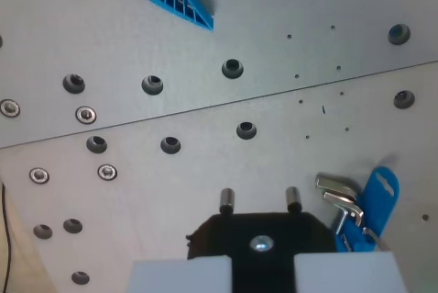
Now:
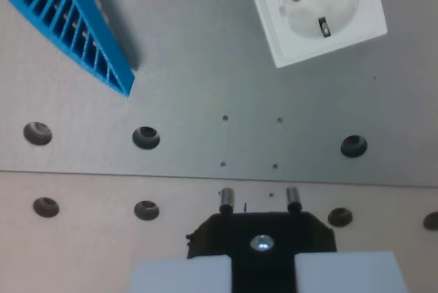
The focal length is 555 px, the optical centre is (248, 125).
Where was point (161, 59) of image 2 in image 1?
[230, 0]
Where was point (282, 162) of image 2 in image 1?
[343, 62]
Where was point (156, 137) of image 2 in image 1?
[240, 66]
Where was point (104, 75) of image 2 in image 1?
[192, 18]
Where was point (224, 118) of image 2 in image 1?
[288, 36]
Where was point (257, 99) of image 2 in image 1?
[311, 14]
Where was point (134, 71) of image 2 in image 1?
[212, 15]
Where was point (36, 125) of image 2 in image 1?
[150, 78]
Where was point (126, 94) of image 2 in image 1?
[211, 29]
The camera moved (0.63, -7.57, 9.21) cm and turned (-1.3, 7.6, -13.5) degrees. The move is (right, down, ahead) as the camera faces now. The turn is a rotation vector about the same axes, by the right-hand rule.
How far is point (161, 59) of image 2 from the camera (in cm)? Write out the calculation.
Match in image 1: (230, 0)
Lens distortion: small
With the camera's turn undone = (230, 0) rotated by (1.3, -7.6, 13.5) degrees = (188, -24)
Parallax in y = -24 - 59 = -83 px
Pixels from centre = -24 - 125 = -149 px
Depth = (focal length · move down - pixels from centre · move ahead) / parallax = (555 · (-7.57) - (-149) · 9.21) / (-83) = (-4201.35 - (-1372.29)) / (-83) = -2829.06 / (-83) = 34.1 cm
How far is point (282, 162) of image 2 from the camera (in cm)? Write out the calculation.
Match in image 1: (343, 62)
Lens distortion: small
With the camera's turn undone = (343, 62) rotated by (1.3, -7.6, 13.5) degrees = (283, 65)
Parallax in y = 65 - 162 = -97 px
Pixels from centre = 65 - 125 = -60 px
Depth = (focal length · move down - pixels from centre · move ahead) / parallax = (555 · (-7.57) - (-60) · 9.21) / (-97) = (-4201.35 - (-552.6)) / (-97) = -3648.75 / (-97) = 37.6 cm
